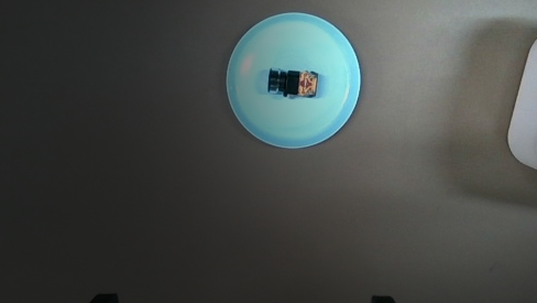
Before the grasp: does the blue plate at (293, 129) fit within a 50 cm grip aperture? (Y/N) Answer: Y
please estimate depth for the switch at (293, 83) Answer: 58.4 cm
